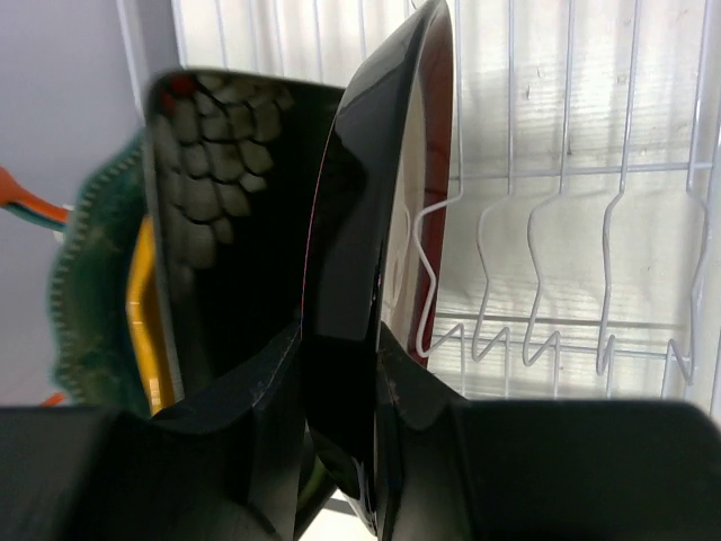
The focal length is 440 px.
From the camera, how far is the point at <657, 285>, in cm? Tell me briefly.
Somewhere near 27.0 cm.

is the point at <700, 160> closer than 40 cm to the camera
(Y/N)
Y

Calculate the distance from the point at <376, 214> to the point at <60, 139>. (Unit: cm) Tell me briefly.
I get 29.7 cm.

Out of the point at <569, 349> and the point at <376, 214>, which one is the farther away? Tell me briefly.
The point at <569, 349> lies farther out.

